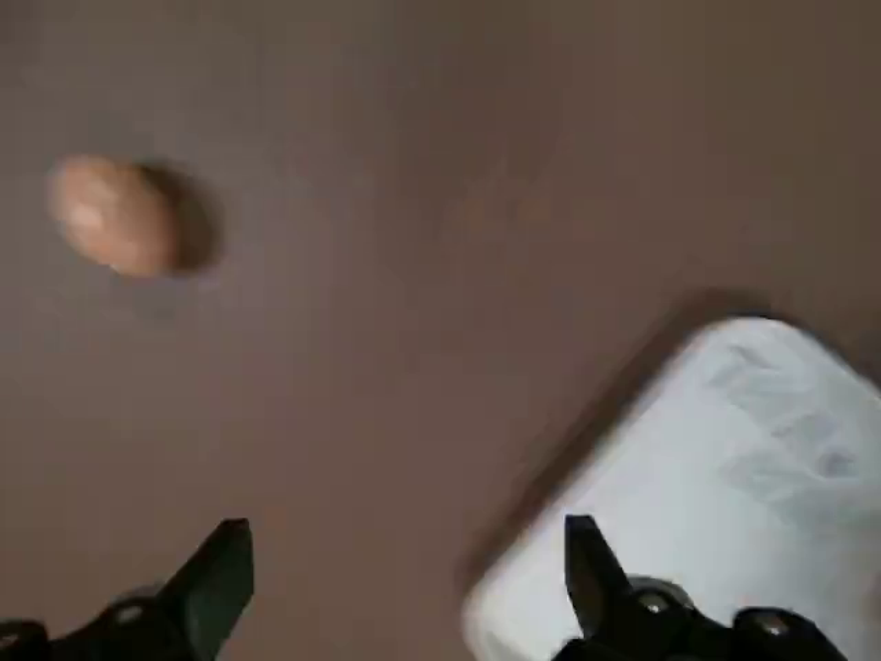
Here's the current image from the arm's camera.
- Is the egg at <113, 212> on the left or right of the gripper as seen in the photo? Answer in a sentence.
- The side of the gripper that the egg at <113, 212> is on is the left.
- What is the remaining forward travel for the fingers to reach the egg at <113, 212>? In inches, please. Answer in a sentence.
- Depth-wise, along the approach, the egg at <113, 212> lies in front of the fingers by 3.5 in.
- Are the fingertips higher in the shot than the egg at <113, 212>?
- No.
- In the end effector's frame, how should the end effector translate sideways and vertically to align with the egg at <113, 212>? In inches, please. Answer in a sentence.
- The alignment correction needed for the egg at <113, 212> in the gripper's own frame is 5.4 in left and 3.9 in up.
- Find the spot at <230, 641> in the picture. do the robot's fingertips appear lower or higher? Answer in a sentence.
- In the picture, the robot's fingertips appear higher than the spot at <230, 641>.
